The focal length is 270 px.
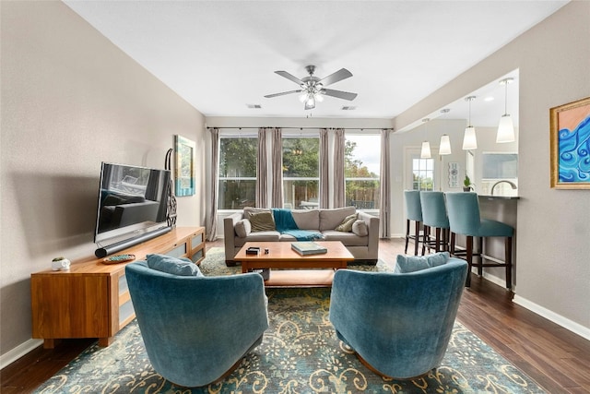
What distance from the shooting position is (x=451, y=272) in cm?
140

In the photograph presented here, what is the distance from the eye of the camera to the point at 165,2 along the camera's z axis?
7.31ft

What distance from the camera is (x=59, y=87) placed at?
2.21 meters

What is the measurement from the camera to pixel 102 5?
89.8 inches

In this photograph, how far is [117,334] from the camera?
7.30 ft

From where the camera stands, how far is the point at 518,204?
2.78m

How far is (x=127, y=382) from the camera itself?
1672 mm

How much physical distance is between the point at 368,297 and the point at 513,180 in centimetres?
687

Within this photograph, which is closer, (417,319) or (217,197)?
(417,319)

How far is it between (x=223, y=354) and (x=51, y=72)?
2.44 metres

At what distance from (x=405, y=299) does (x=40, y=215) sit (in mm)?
2601

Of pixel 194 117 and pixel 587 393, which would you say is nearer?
pixel 587 393

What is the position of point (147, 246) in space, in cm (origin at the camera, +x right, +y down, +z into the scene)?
(-156, 52, 289)

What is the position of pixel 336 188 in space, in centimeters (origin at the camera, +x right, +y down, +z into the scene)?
(88, -18, 586)

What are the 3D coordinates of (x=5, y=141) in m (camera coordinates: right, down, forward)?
(-1.91, -0.36, 1.81)

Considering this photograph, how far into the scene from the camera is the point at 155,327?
1.45 metres

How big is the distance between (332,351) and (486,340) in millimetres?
1215

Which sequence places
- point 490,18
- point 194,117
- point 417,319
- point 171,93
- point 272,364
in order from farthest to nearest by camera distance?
point 194,117 → point 171,93 → point 490,18 → point 272,364 → point 417,319

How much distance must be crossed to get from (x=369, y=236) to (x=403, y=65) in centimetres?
231

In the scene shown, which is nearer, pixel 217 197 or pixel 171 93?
pixel 171 93

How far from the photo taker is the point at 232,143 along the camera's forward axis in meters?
6.02

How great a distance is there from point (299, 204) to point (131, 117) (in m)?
3.66

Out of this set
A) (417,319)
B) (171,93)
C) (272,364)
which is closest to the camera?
(417,319)
